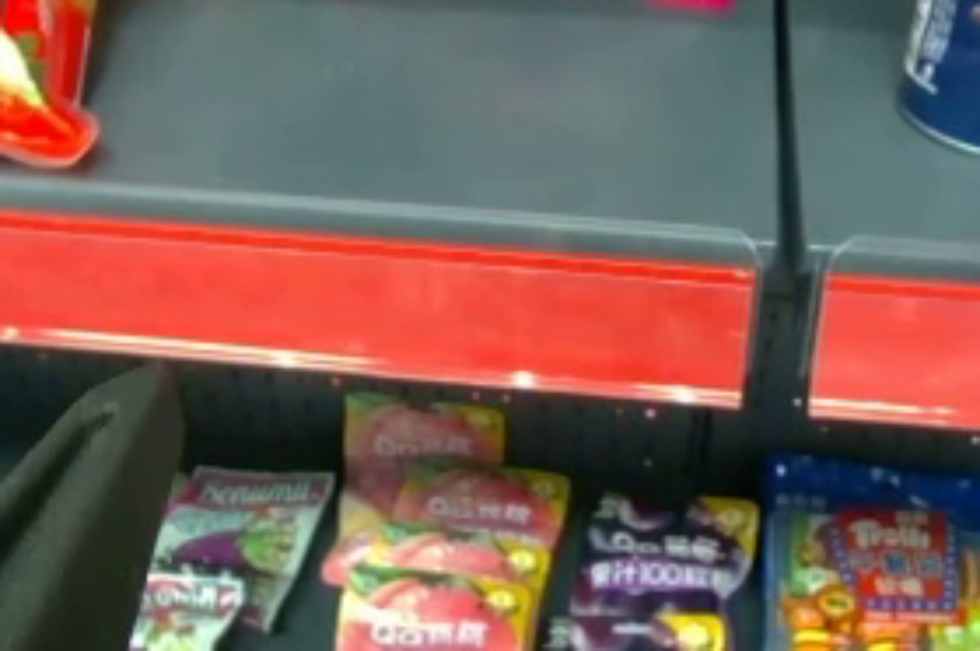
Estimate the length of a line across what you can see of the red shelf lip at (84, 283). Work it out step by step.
Real span ~ 4.0 cm
Edges: (79, 349), (89, 219)
Span in pixels = sqrt((89 - 79)**2 + (349 - 219)**2) = 130 px
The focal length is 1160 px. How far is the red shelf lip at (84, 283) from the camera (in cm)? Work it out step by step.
Depth = focal length * real span / span in pixels = 1160 * 4.0 / 130 = 35.7 cm
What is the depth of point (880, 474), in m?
0.759
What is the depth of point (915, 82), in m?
0.377
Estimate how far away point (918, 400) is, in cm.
33.1
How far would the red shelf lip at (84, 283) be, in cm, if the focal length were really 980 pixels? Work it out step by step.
Depth = focal length * real span / span in pixels = 980 * 4.0 / 130 = 30.2 cm
